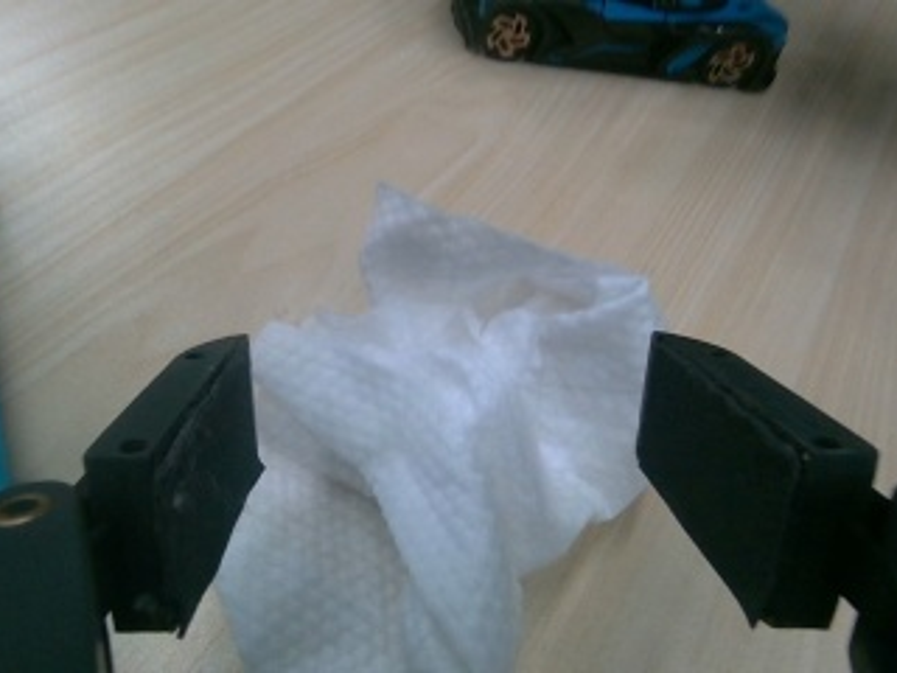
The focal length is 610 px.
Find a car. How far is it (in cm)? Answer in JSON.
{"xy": [688, 40], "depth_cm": 23.3}
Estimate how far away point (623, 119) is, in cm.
23.0
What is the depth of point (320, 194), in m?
0.191
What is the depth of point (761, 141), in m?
0.233
